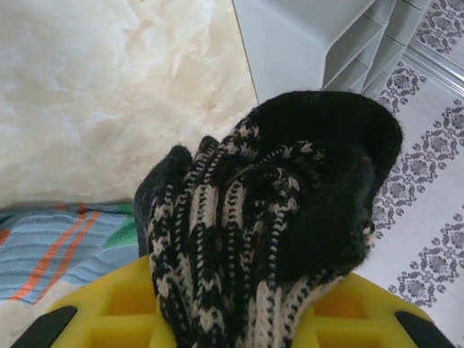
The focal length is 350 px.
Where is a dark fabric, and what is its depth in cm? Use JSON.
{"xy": [253, 223], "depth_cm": 6.7}
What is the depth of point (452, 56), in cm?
66.0
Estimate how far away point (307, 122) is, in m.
0.080
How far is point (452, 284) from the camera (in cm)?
62.1
